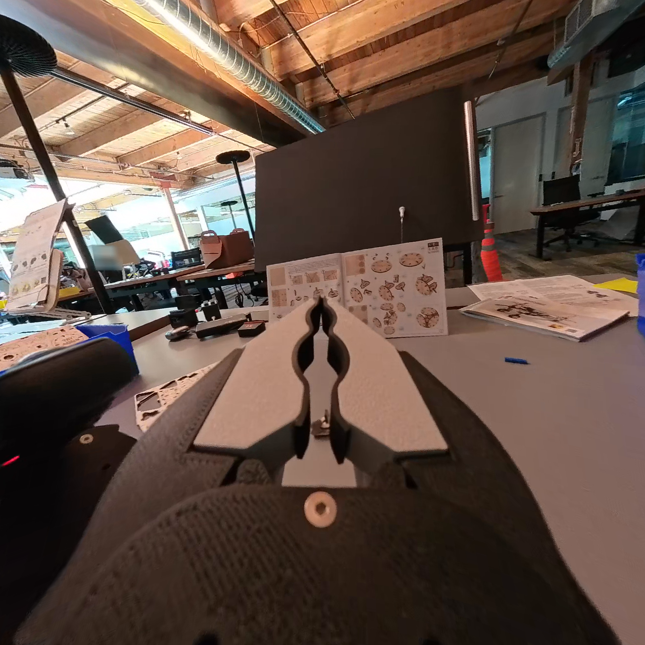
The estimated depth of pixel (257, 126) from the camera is 411.3 cm.
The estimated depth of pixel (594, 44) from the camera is 370.6 cm.
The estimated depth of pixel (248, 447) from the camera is 6.4 cm.
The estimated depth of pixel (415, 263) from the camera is 48.1 cm.
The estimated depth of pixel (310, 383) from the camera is 39.8 cm.
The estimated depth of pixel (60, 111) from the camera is 406.2 cm.
